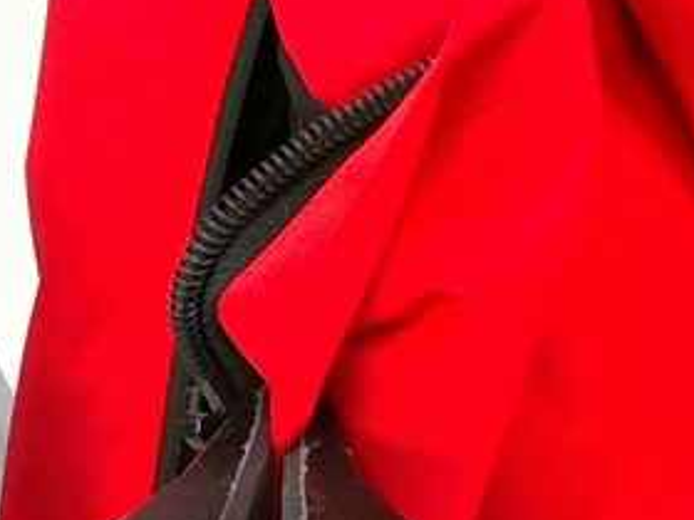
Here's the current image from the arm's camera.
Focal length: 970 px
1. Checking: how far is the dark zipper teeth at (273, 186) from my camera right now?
About 151 millimetres
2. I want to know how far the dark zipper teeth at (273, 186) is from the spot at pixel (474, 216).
About 33 millimetres
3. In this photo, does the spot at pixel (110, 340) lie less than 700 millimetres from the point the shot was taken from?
Yep
